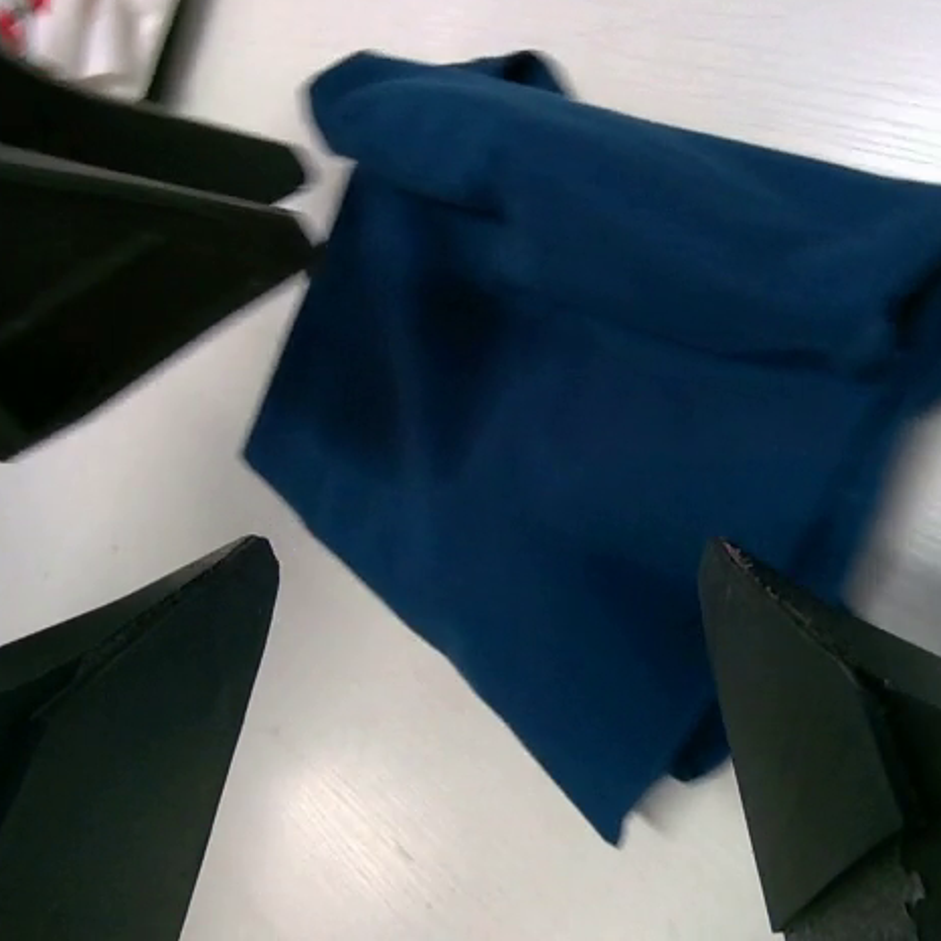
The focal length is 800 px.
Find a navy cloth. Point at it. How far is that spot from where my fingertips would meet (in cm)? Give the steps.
Where the fingertips would meet: pixel (487, 556), depth ≈ 14.9 cm
Navy cloth: pixel (597, 343), depth ≈ 24.7 cm
Forward = object depth - fingertip depth = 24.7 - 14.9 = 9.8 cm
Right of the fingertips ≈ 3.0 cm
Down from the fingertips ≈ -5.5 cm
Straight-line distance = √(forward² + right² + down²) = √(9.8² + 3.0² + (-5.5)²) = 11.6 cm
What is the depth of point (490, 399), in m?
0.269
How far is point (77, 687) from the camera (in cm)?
8.3
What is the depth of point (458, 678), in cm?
33.1
